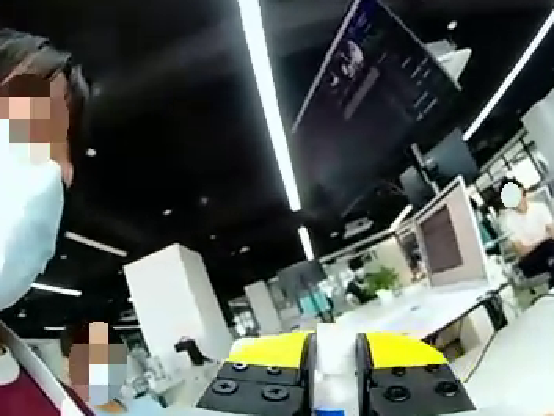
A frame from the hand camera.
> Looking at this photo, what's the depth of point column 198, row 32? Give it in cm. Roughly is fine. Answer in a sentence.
That's 238 centimetres.
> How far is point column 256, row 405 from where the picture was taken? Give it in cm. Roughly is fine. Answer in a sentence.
I'd say 7 centimetres.
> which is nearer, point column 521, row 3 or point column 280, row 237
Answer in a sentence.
Point column 521, row 3 is nearer.
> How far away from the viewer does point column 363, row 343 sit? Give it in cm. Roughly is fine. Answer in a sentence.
That's 10 centimetres.
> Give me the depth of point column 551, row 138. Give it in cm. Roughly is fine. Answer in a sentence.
That's 408 centimetres.
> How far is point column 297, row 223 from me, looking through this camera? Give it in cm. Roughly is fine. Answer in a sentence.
It's 563 centimetres away.
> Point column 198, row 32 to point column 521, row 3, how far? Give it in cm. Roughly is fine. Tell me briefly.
Looks like 371 centimetres.
